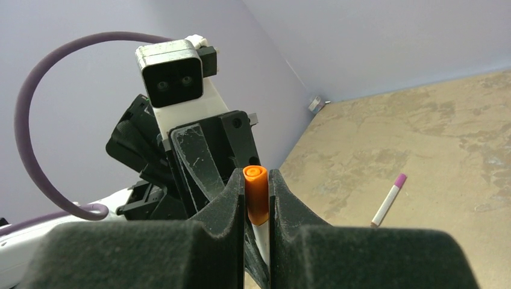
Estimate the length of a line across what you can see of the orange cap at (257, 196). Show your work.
Physical span ≈ 3.0 cm
Opposite edges: (254, 165), (260, 224)
Span in pixels = √((260 − 254)² + (224 − 165)²) = 59 px
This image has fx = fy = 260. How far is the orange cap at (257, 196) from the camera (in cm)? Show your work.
Depth = focal length × physical span / span in pixels = 260 × 3.0 / 59 = 13.2 cm
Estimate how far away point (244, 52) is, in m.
0.83
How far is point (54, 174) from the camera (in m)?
0.56
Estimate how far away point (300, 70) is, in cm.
90.6
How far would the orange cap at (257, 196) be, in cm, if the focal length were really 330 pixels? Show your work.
Depth = focal length × physical span / span in pixels = 330 × 3.0 / 59 = 16.8 cm
